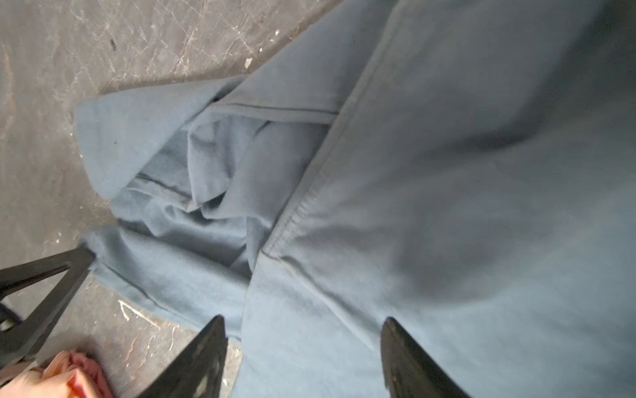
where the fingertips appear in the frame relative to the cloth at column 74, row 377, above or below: above
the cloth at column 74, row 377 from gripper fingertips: 0.374m
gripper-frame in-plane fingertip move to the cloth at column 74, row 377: left: 0.285m, down: 0.223m
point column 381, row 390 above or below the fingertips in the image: below
